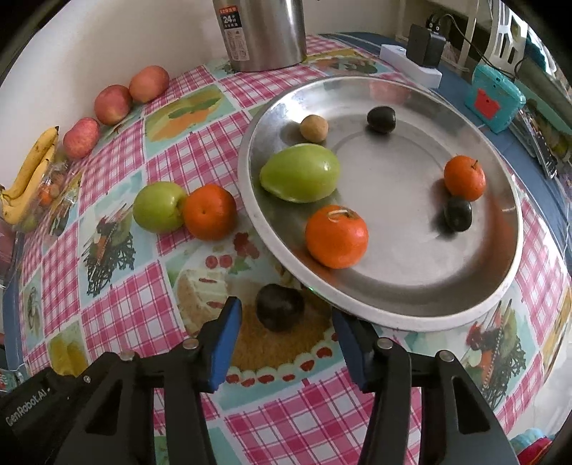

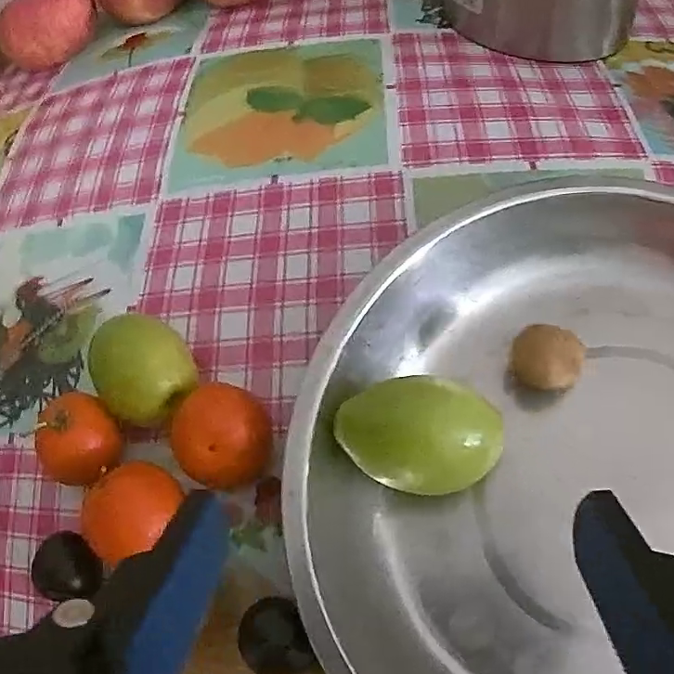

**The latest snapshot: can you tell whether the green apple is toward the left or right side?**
Left

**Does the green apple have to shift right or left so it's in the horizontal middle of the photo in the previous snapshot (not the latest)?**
Right

